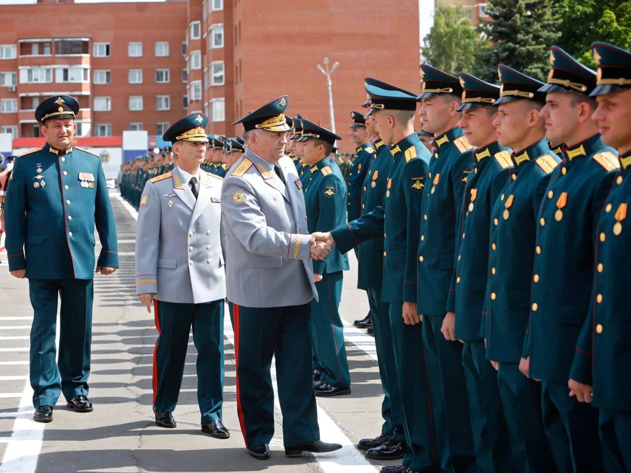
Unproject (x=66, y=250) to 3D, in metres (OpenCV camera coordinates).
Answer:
(-1.99, 0.11, 7.49)

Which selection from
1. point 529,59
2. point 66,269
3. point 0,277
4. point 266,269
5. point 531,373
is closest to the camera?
point 531,373

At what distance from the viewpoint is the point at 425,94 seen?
579cm

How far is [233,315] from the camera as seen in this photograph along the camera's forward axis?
658 cm

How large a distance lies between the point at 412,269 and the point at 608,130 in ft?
7.23

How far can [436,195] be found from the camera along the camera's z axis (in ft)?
18.0

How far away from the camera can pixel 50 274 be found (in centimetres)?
743

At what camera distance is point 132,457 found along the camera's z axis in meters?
6.32

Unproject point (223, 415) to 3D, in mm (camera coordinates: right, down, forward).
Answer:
(-737, 1434, 7503)

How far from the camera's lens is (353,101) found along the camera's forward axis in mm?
74984

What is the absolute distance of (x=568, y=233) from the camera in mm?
4038

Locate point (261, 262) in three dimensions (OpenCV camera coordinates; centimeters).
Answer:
(-36, 17, 630)

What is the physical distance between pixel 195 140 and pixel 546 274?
3.63m

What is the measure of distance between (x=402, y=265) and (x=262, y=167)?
1.18 metres

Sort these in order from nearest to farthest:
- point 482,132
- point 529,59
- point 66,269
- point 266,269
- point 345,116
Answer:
point 482,132 → point 266,269 → point 66,269 → point 529,59 → point 345,116

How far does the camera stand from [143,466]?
613 centimetres

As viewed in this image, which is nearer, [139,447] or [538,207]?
[538,207]

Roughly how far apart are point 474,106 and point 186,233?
2759 millimetres

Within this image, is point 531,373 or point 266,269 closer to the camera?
point 531,373

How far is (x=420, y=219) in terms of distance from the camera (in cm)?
582

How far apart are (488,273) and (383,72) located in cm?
7158

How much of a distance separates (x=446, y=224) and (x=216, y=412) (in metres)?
2.53

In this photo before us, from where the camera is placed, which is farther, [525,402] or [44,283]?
[44,283]
